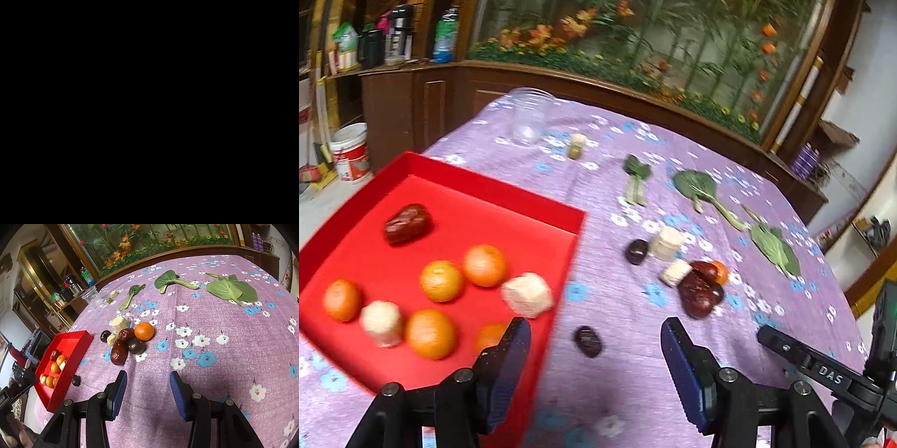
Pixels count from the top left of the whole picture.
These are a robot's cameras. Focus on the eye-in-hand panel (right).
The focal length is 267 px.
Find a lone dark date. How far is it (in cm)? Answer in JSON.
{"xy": [588, 342], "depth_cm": 19.8}
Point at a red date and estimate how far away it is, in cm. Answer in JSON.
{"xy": [407, 224], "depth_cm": 19.4}
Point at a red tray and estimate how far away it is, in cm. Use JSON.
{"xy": [493, 188], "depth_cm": 26.8}
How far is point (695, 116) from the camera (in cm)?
120.8
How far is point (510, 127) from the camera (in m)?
0.440
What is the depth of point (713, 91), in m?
1.181
